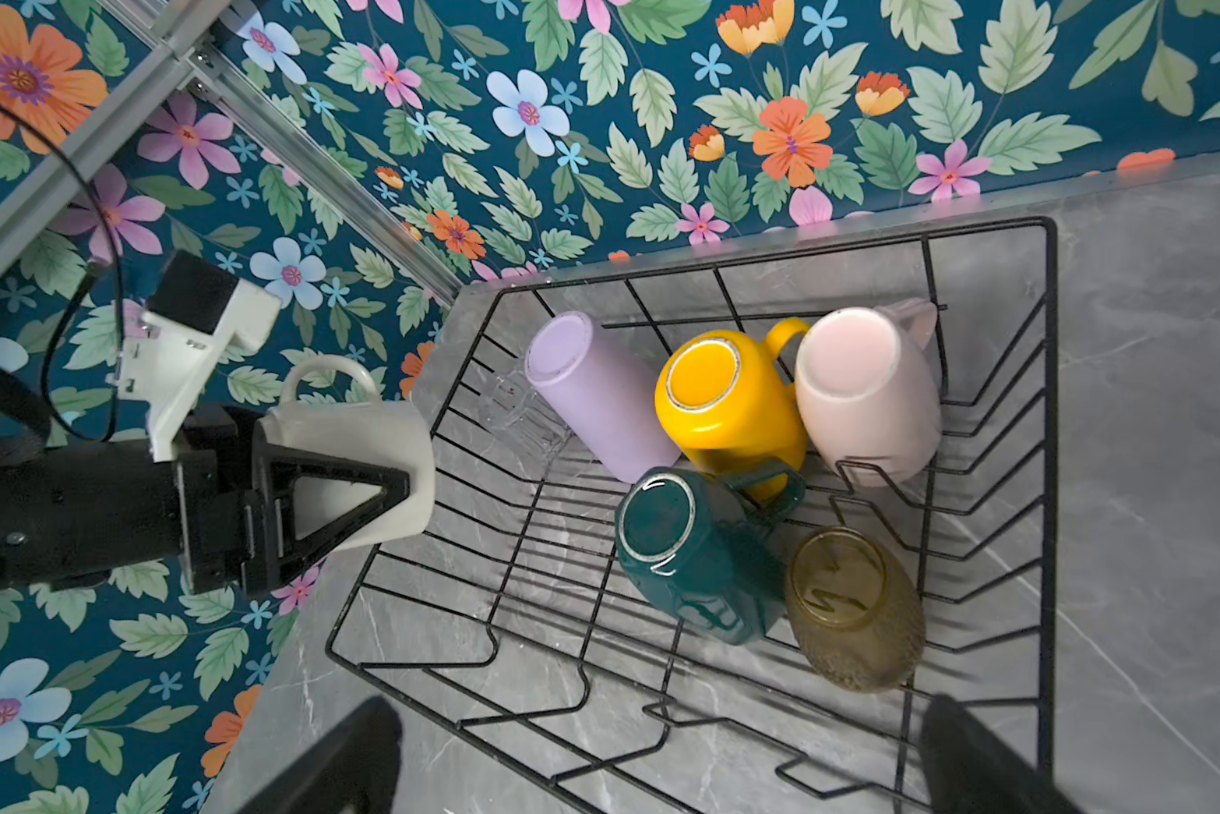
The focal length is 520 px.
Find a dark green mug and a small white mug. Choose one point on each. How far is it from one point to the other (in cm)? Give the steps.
Dark green mug: pixel (699, 563), depth ≈ 26.9 cm
Small white mug: pixel (865, 381), depth ≈ 27.0 cm
Gap across the image ≈ 12.1 cm
Depth gap = 27.0 - 26.9 = 0.1 cm
Straight-line distance = √(gap across the image² + depth gap²) = √(12.1² + 0.1²) = 12.1 cm
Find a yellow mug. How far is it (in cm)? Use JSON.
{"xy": [724, 401], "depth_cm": 31.1}
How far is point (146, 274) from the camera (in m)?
0.583
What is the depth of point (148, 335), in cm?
24.7
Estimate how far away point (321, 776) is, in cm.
7.4
